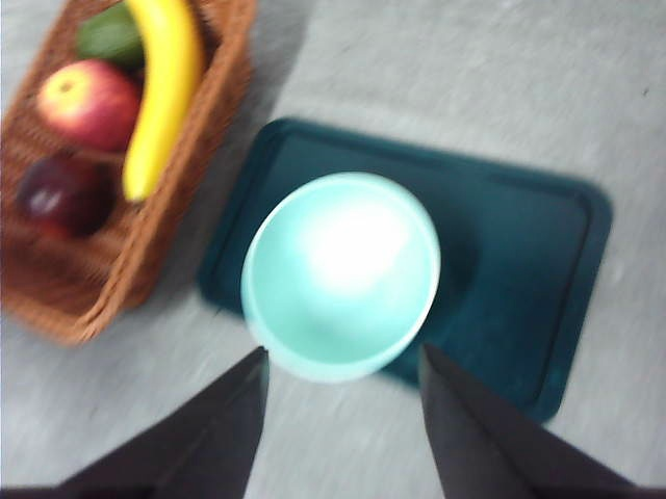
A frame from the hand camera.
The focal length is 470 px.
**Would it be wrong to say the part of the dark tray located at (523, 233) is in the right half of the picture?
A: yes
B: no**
B: no

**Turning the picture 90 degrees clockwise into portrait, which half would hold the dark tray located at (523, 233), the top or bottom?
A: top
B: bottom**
B: bottom

